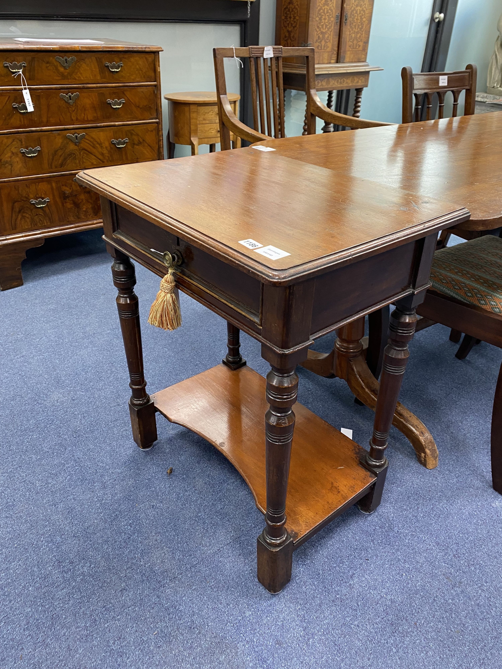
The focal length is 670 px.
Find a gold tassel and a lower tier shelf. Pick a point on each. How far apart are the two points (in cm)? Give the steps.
Gold tassel: pixel (166, 305), depth ≈ 137.8 cm
Lower tier shelf: pixel (244, 445), depth ≈ 178.2 cm
Gap across the image ≈ 38.5 cm
Depth gap = 178.2 - 137.8 = 40.4 cm
Distance = √(gap across the image² + depth gap²) = √(38.5² + 40.4²) = 55.8 cm
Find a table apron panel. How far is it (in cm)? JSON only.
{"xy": [193, 267], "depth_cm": 134.3}
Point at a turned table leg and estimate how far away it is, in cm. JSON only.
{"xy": [277, 479], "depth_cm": 137.8}
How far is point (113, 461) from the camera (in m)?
1.88
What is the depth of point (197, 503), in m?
1.75
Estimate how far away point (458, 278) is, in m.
1.84
